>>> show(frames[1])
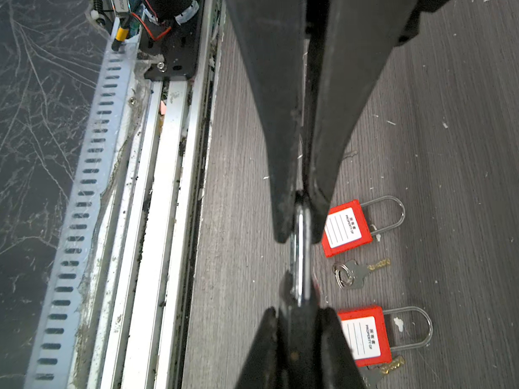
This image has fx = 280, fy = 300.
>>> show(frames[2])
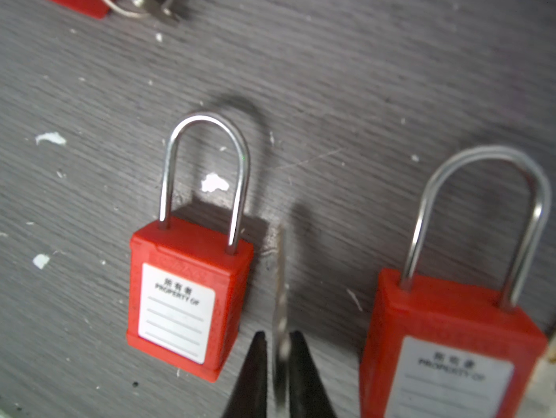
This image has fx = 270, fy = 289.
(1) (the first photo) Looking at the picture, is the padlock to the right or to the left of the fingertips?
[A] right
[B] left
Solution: A
